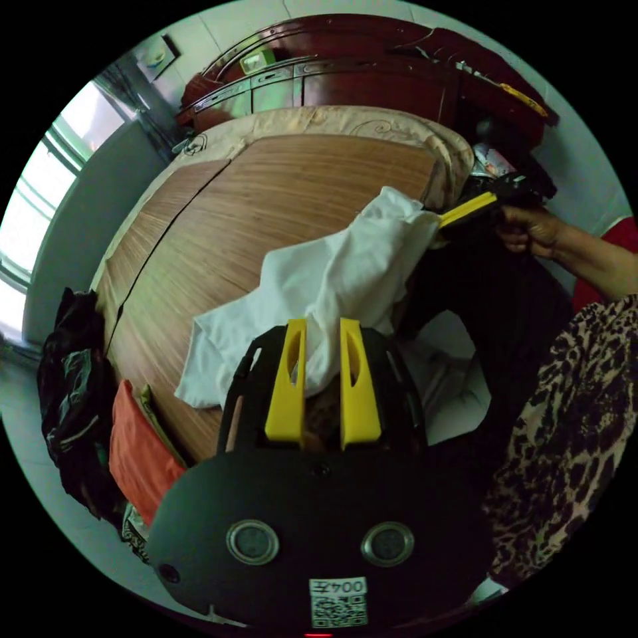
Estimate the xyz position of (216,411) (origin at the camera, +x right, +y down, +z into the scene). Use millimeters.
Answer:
(-260, 214, 398)

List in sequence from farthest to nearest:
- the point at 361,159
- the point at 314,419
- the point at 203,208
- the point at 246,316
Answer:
the point at 203,208
the point at 361,159
the point at 246,316
the point at 314,419

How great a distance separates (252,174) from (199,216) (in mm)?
292

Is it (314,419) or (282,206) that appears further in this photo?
(282,206)

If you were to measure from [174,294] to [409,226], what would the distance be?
0.71 meters

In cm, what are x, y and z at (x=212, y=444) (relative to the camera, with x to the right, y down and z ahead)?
(-27.9, 30.8, 37.5)

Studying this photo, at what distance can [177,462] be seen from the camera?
0.32 m

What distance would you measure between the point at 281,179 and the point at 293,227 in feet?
0.97

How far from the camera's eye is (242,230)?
0.53m

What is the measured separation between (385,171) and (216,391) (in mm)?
842

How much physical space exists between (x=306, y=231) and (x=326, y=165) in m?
0.35

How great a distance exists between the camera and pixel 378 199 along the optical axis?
0.42m

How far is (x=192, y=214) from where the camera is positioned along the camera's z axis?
2.077 ft

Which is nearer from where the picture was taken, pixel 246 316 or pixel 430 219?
pixel 430 219

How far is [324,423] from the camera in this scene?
384 mm

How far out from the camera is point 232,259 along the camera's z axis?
507 mm

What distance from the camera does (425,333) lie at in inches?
39.87

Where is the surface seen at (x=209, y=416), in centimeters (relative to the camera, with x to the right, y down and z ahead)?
(-28.6, 23.3, 39.6)

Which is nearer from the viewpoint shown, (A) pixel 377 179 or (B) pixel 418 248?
(B) pixel 418 248

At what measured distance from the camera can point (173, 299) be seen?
1.730 feet

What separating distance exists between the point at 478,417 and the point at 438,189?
731mm

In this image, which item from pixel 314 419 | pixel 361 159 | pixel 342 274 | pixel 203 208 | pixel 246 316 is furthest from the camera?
pixel 203 208

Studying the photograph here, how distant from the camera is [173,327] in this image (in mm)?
495
